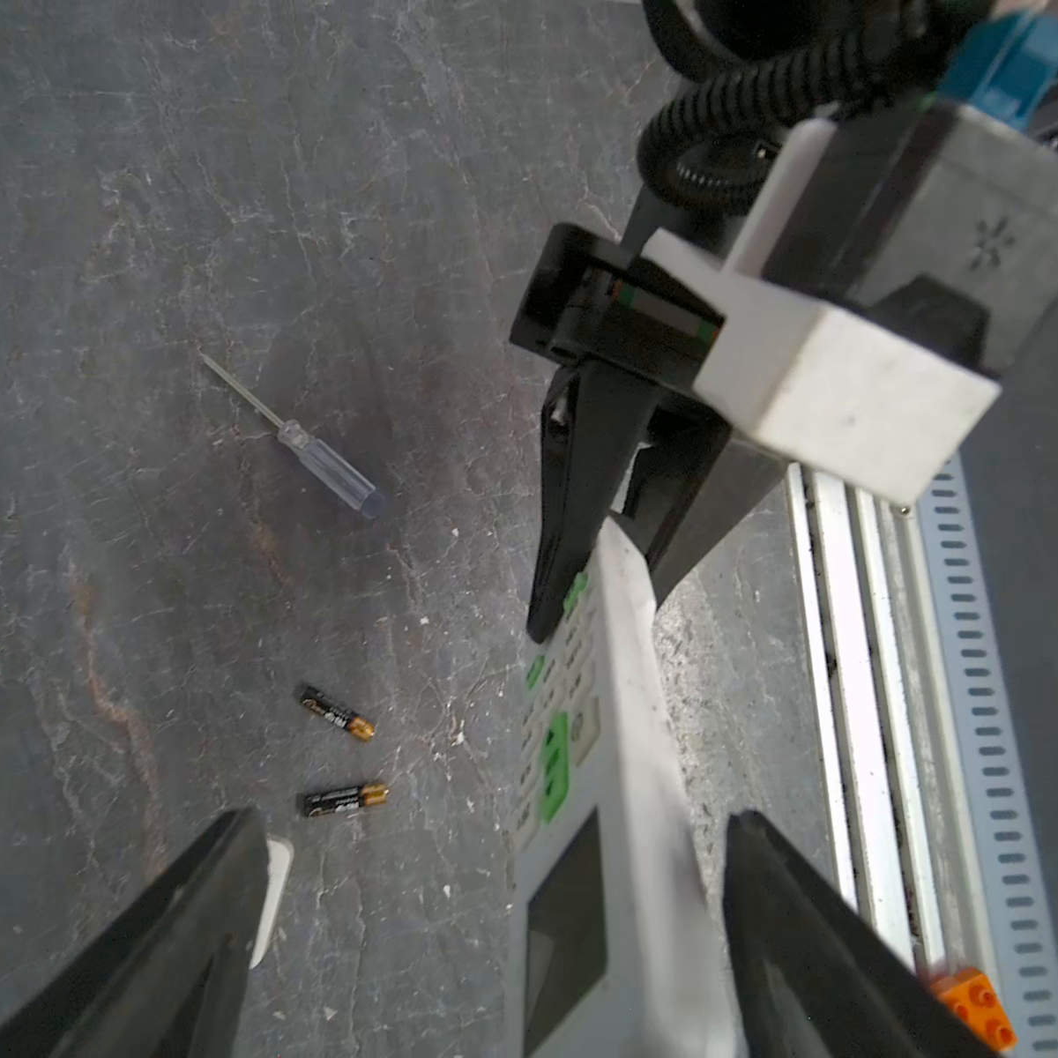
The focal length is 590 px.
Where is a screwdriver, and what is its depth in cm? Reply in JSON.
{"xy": [323, 460], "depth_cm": 36.3}
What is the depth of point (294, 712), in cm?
32.8
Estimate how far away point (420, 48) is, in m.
0.449
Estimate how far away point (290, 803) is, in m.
0.317
